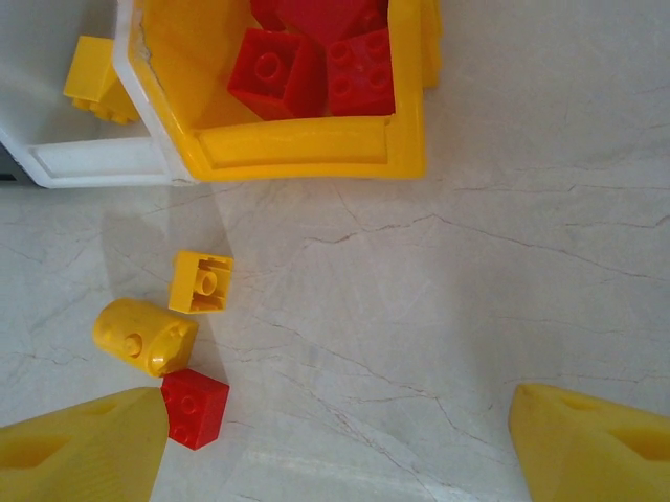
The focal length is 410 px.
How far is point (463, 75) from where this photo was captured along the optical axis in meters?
0.201

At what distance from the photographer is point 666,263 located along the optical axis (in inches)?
6.47

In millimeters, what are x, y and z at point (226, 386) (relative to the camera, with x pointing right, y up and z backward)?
(-58, -75, -231)

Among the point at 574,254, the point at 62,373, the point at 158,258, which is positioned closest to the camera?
the point at 574,254

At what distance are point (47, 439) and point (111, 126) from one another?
0.855 feet

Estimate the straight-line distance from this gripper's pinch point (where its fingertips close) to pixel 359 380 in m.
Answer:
0.116

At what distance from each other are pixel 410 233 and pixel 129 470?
0.156 metres

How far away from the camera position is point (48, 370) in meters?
0.284

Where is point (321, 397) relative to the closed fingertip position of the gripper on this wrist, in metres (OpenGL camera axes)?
(-0.006, -0.040, -0.118)

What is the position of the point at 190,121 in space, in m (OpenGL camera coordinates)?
(-0.067, 0.062, -0.195)

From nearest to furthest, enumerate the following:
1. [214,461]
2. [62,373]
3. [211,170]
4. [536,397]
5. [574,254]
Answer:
1. [536,397]
2. [574,254]
3. [211,170]
4. [214,461]
5. [62,373]

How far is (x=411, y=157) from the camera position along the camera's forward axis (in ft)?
0.556

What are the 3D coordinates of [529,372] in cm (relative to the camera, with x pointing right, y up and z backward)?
(8.7, -5.3, -17.8)

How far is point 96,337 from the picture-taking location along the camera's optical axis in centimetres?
23.1

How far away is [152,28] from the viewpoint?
0.564 feet

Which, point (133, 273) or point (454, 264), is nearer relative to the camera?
point (454, 264)

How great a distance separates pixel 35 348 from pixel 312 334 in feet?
0.710

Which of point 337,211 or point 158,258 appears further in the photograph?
point 158,258

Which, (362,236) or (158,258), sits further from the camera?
(158,258)

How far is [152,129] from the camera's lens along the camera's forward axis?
197 millimetres

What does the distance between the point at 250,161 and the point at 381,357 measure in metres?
0.114

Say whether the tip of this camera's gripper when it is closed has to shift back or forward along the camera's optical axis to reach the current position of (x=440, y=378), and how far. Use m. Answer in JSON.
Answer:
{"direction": "forward", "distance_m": 0.098}

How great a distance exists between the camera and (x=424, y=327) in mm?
196

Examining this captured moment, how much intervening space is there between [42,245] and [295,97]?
233 mm

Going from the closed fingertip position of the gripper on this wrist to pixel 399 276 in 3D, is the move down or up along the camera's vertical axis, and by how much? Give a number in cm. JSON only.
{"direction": "up", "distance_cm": 2.3}

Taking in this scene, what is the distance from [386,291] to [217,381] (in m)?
0.111

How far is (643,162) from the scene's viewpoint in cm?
17.0
